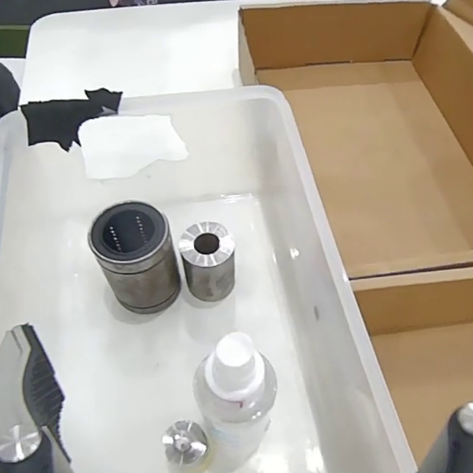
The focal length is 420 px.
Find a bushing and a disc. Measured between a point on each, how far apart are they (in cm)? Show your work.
Bushing: pixel (207, 260), depth ≈ 28.4 cm
Disc: pixel (186, 444), depth ≈ 22.6 cm
Difference in the image plane ≈ 10.5 cm
Depth difference = 28.4 − 22.6 = 5.8 cm
Total distance = √(difference in the image plane² + depth difference²) = √(10.5² + 5.8²) = 12.0 cm
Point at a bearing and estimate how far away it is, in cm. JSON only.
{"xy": [133, 257], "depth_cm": 25.9}
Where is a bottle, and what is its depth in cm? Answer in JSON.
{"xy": [235, 401], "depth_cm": 18.0}
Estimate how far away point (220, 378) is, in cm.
17.5
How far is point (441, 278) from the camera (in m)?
0.264
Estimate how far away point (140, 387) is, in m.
0.292
